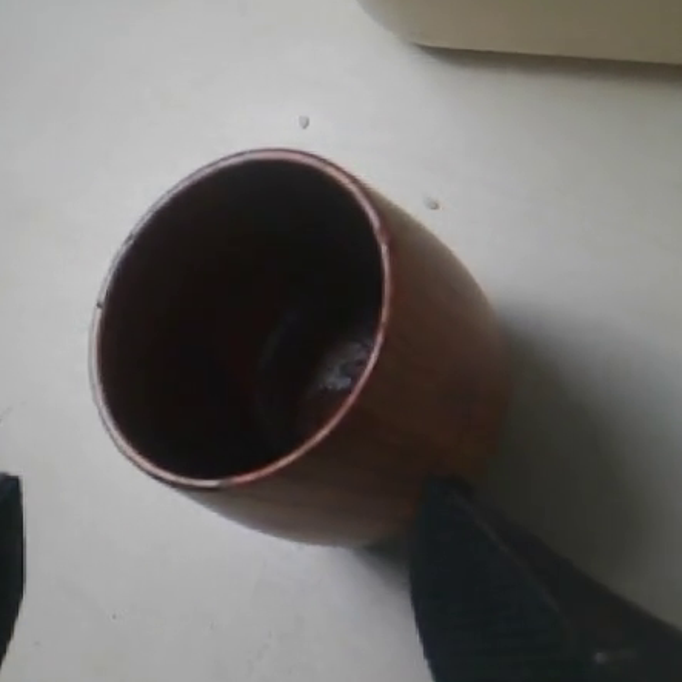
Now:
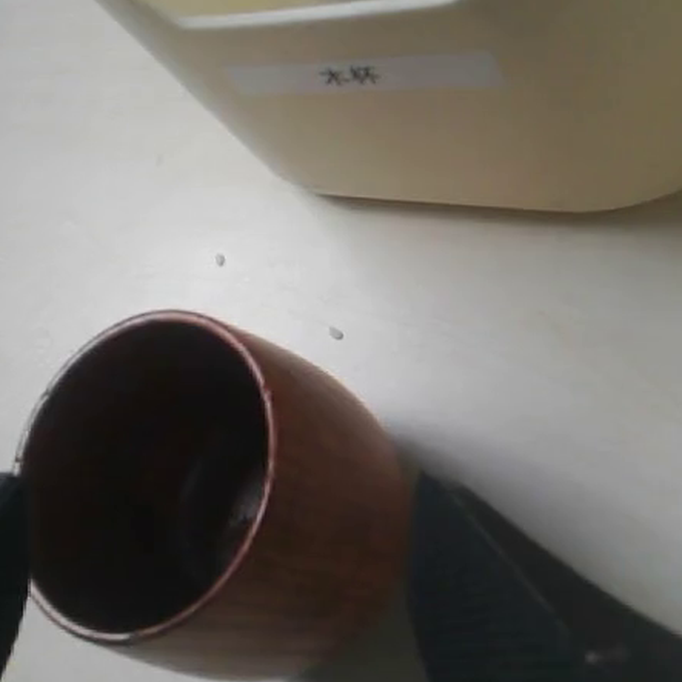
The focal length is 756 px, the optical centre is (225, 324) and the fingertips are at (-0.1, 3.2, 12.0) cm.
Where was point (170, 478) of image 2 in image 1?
[249, 339]
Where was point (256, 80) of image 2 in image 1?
out of view
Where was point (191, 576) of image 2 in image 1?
[269, 437]
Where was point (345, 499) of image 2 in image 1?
[453, 361]
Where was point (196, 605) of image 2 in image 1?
[293, 456]
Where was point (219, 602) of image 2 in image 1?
[317, 454]
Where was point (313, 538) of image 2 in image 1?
[417, 400]
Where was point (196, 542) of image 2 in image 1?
[269, 407]
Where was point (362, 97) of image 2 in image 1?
out of view
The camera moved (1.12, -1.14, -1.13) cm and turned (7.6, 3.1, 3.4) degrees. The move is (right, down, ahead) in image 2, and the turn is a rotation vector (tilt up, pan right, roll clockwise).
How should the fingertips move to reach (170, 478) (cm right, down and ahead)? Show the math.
Same point in image 1: (249, 339)
Lens distortion: small
With the camera's turn undone = (249, 339) rotated by (-7.6, -3.1, -3.4) degrees = (212, 440)
Parallax in x = 212 − 170 = 42 px
Pixels from centre = 212 − 225 = -13 px
Depth = (focal length × move right − pixels from centre × move ahead) ÷ parallax = (756 × 1.12 − (-13) × (-1.13)) ÷ 42 = (846.72 − 14.69) ÷ 42 = 832.03 ÷ 42 = 19.8 cm
Right of the camera = (x − centre x) × depth ÷ focal length = (170 − 225) × 19.8 ÷ 756 = -1.4 cm
Down from the camera = (y − centre y) × depth ÷ focal length = (478 − 324) × 19.8 ÷ 756 = 4.0 cm
Offset = (right, down, depth) − fingertips = (-1.4, 4.0, 19.8) − (-0.1, 3.2, 12.0) = (-1.3, 0.8, 7.8) cm
Would the fingertips close on that exact spot? no
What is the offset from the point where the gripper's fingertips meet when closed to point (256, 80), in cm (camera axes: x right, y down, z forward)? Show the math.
Same point in image 1: out of view, so can't triangulate
Depth by eye ≈ 18.4 cm
Right of the camera = (x − centre x) × depth ÷ focal length = (256 − 225) × 18.4 ÷ 756 = 0.8 cm
Down from the camera = (y − centre y) × depth ÷ focal length = (80 − 324) × 18.4 ÷ 756 = -5.9 cm
Offset = (right, down, depth) − fingertips = (0.8, -5.9, 18.4) − (-0.1, 3.2, 12.0) = (0.9, -9.1, 6.4) cm
Would the fingertips close on that exact spot? no
